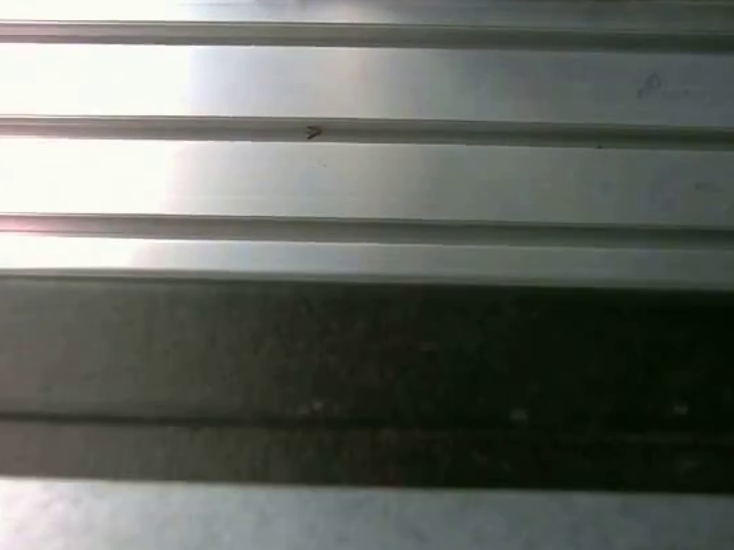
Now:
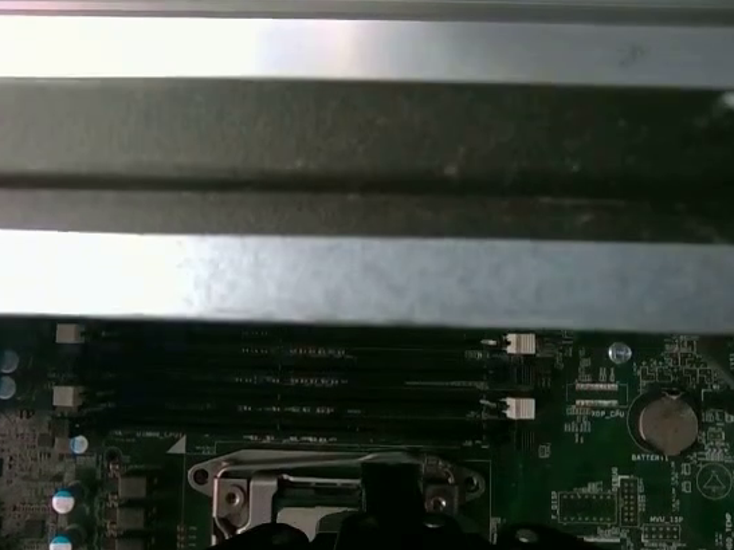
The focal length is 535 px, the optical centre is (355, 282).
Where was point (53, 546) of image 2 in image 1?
out of view
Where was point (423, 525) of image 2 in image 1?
out of view
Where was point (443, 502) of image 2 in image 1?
out of view
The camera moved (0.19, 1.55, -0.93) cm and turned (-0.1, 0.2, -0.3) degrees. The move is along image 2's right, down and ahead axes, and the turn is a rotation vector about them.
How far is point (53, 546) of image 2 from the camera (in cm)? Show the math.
Same point in image 1: out of view, so can't triangulate
Estimated depth ≈ 17.4 cm
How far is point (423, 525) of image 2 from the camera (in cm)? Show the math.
Same point in image 1: out of view, so can't triangulate
Estimated depth ≈ 10.6 cm
